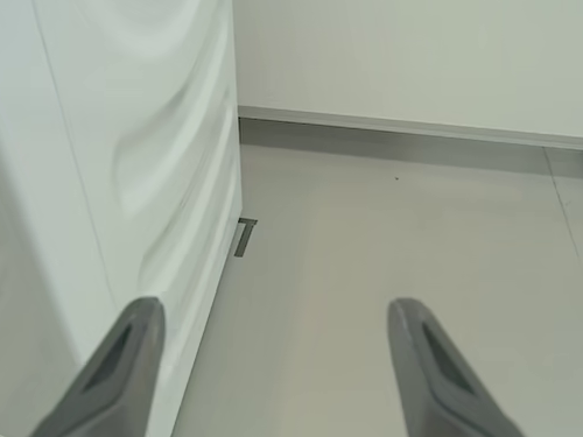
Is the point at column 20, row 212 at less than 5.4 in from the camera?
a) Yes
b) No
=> b
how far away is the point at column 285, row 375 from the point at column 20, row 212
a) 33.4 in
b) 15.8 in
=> b
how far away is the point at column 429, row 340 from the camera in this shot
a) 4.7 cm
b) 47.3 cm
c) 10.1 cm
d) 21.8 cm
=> c
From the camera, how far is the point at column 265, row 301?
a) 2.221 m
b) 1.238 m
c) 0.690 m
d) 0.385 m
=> c
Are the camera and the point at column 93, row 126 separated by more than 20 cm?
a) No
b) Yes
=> b
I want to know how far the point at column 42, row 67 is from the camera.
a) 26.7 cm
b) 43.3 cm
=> a
